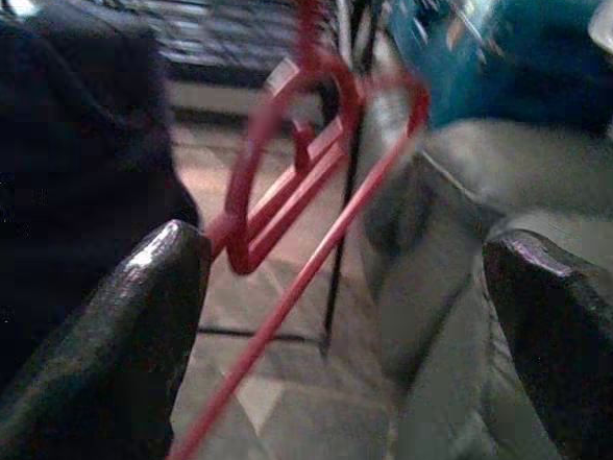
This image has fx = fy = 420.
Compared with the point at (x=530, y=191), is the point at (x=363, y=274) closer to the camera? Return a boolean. False
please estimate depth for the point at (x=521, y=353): Maybe 85 mm.
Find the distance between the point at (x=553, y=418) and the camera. It's roughly 77 mm from the lens.
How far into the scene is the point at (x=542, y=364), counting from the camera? Roughly 79 mm.
